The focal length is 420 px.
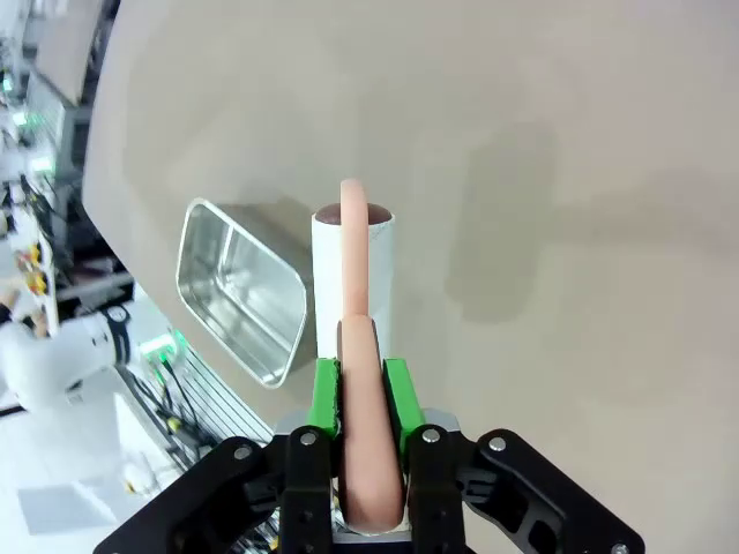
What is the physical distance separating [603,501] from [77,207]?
1999 mm

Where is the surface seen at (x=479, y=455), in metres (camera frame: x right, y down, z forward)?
(0.029, 0.046, 0.103)

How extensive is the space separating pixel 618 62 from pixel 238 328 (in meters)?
0.429

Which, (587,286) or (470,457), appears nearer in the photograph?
(470,457)

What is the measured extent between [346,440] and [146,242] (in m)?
0.587

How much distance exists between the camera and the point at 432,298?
33.6 cm

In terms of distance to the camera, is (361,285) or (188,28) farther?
(188,28)

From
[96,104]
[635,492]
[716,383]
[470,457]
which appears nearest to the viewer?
[470,457]

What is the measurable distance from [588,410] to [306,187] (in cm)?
31.1

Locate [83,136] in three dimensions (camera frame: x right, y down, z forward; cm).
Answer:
(-117.2, -60.1, 135.2)

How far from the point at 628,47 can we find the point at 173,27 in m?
0.560

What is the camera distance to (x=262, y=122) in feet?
1.322

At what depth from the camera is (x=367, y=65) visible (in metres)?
0.325

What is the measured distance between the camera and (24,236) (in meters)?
1.658

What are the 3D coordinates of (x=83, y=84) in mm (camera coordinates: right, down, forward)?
(-1073, -744, 1174)

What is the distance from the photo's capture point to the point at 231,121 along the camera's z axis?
42.9 cm

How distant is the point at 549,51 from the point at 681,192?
13.4 cm

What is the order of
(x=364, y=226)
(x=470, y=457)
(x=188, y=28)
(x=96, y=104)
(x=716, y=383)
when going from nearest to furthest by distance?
(x=470, y=457), (x=364, y=226), (x=716, y=383), (x=188, y=28), (x=96, y=104)

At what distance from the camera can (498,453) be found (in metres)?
0.101

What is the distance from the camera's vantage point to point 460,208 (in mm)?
309

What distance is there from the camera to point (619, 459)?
267 millimetres

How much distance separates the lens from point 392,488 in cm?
10.3

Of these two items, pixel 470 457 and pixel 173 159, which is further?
pixel 173 159
